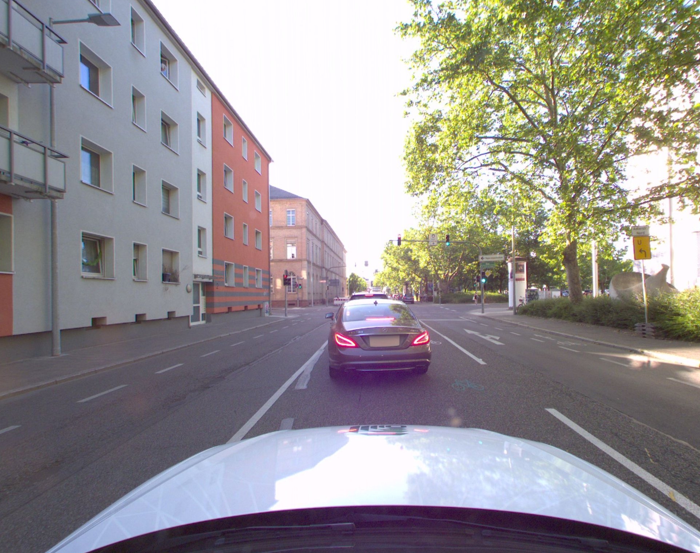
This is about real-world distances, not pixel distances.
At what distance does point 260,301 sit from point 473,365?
2066cm

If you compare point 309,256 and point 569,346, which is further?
point 309,256

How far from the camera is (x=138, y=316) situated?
13.4 meters

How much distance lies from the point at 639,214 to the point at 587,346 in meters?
12.7

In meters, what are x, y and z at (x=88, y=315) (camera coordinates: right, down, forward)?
(-7.66, 1.15, 10.89)

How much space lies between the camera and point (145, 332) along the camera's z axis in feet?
44.9

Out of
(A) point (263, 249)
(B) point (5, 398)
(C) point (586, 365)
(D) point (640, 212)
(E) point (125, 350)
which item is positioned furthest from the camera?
(A) point (263, 249)

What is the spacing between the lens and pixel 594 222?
1772 centimetres

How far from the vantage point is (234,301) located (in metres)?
21.3

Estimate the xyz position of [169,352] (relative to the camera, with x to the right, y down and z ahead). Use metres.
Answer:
(-5.30, 2.24, 10.73)

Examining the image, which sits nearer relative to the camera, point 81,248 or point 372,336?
point 372,336

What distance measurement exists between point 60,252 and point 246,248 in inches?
538

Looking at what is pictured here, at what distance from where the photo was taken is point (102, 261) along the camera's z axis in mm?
11961

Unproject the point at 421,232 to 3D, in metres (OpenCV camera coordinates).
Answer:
(9.94, -5.89, 48.37)

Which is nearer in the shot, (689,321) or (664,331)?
(689,321)

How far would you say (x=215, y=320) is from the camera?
1924 centimetres

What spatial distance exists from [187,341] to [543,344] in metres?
11.7

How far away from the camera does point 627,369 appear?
6.61 m

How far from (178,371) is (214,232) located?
41.6 feet

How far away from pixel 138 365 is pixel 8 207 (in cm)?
462

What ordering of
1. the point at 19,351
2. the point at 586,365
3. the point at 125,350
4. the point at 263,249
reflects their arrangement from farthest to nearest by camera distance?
the point at 263,249
the point at 125,350
the point at 19,351
the point at 586,365

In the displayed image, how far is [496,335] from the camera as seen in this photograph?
12.5 m

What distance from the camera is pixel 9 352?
8802mm
